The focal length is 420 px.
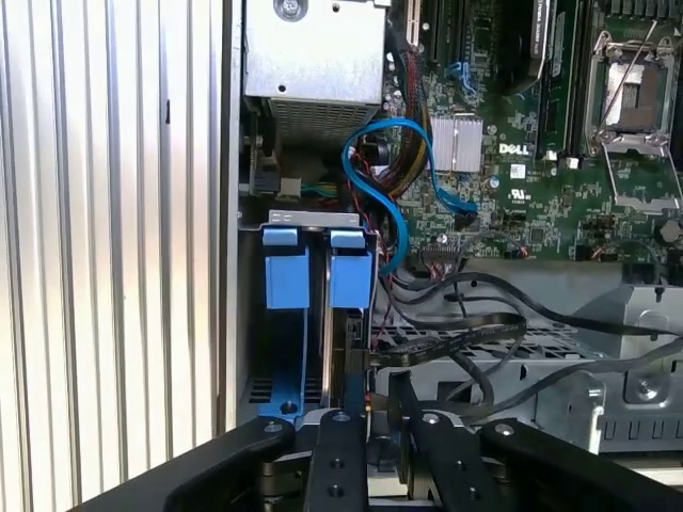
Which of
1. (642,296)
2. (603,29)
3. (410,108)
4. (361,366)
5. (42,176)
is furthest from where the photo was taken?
(603,29)

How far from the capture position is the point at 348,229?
208 millimetres

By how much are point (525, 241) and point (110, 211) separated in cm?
34.7

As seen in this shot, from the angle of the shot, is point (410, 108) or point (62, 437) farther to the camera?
point (62, 437)

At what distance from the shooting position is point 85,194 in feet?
1.081

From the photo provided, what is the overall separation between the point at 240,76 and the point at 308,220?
0.071m

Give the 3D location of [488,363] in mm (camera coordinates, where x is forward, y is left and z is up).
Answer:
(289, -101, -70)

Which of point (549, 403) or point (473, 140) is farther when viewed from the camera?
point (473, 140)

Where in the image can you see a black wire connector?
[376,364]

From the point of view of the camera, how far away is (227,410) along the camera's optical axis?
0.652 feet

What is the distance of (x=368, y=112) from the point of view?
20.7 cm

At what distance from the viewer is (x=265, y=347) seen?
30.6 cm

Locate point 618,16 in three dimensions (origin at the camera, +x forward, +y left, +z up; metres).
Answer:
(0.351, -0.233, 0.206)

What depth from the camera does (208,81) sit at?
336mm

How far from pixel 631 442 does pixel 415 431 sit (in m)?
0.292

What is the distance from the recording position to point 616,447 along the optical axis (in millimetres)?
304

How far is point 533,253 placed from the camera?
371 mm

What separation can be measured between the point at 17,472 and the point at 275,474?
0.369m
